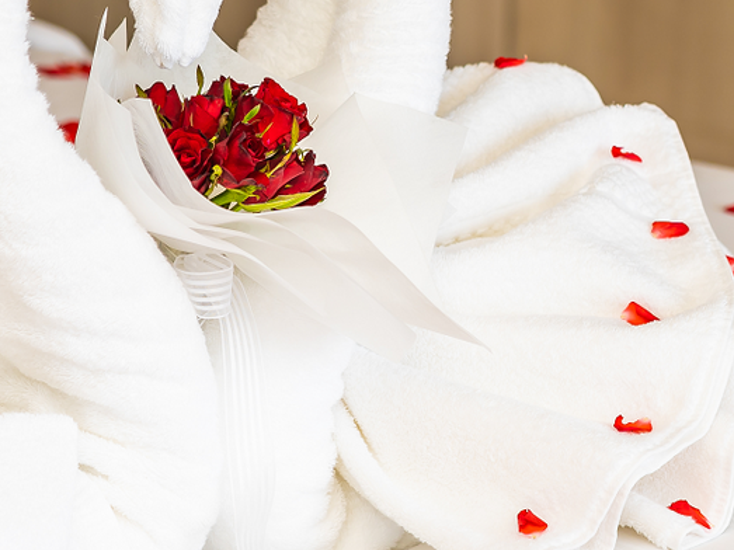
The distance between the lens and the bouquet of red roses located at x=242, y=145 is 1277 mm.
